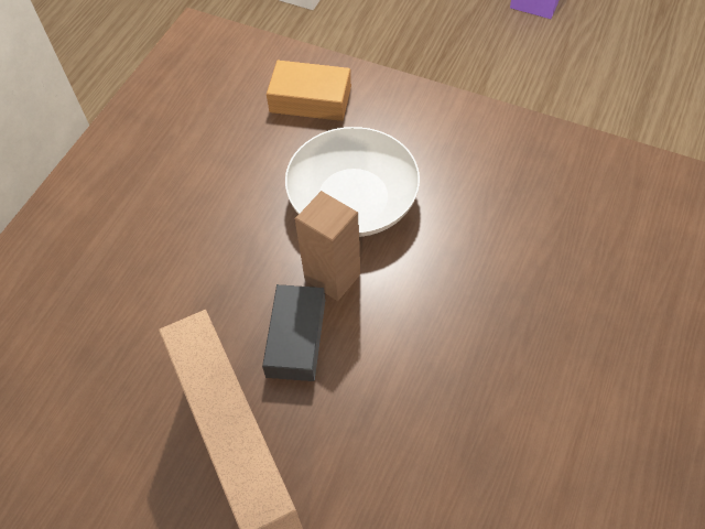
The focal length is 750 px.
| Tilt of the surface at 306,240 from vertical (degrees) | 0 |
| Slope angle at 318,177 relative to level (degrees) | 25 |
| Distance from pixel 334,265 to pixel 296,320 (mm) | 52 |
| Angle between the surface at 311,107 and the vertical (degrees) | 0 |
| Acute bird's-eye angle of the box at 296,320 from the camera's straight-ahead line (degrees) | 8 |
